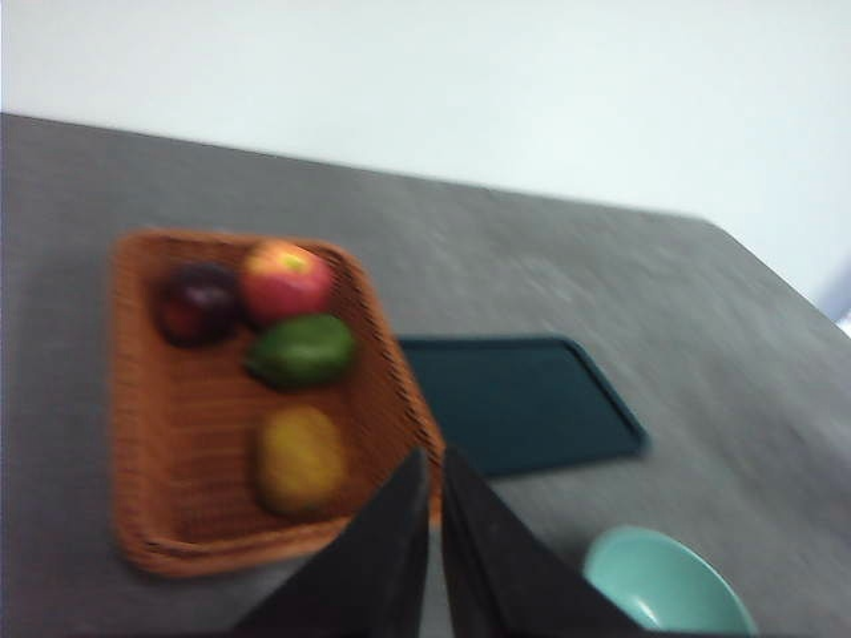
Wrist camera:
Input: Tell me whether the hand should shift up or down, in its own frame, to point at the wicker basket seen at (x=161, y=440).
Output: Down
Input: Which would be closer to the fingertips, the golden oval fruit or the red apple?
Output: The golden oval fruit
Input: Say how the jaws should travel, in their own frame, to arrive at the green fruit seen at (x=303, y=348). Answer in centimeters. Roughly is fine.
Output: 10 cm to the left / 10 cm down / 30 cm forward
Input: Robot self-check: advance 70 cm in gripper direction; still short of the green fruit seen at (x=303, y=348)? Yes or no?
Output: No
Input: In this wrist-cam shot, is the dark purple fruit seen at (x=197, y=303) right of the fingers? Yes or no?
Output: No
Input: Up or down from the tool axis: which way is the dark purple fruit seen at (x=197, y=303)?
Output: Down
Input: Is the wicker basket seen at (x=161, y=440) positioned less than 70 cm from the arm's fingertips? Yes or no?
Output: Yes
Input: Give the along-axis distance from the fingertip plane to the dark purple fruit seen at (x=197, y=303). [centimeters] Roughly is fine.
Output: Approximately 31 cm
